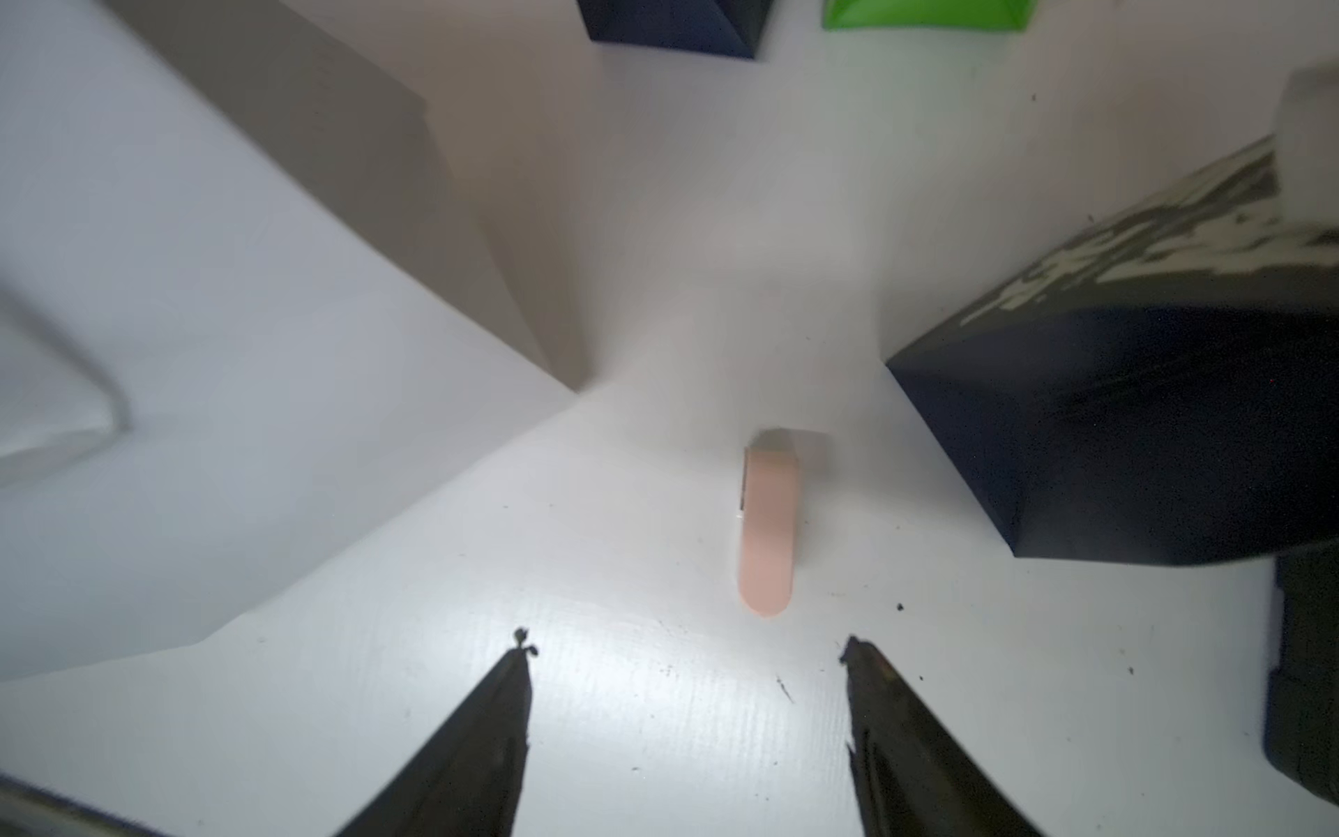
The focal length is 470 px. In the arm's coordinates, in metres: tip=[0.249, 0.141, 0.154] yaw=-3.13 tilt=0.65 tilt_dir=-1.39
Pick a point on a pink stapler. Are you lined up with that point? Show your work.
Pink stapler: at (770, 528)
Where the gripper would land if lowered straight down: (717, 574)
Error right in the picture: about 0.025 m
Error up in the picture: about 0.022 m
Picture right, in the arm's axes = (cos(yaw), sin(yaw)) = (cos(-3.13), sin(-3.13)) = (-1.000, -0.012)
Picture up, in the arm's axes = (-sin(yaw), cos(yaw)) = (0.012, -1.000)
Move = error right * picture right + error up * picture up = 0.025 * (-1.000, -0.012) + 0.022 * (0.012, -1.000) = (-0.025, -0.022) m
New position = tip + move = (0.249, 0.141) + (-0.025, -0.022) = (0.224, 0.119) m
Distance to move = sqrt((-0.025)^2 + (-0.022)^2) = 0.033 m
Lined up (within 0.02 m)? 0.033 >= 0.02, so no
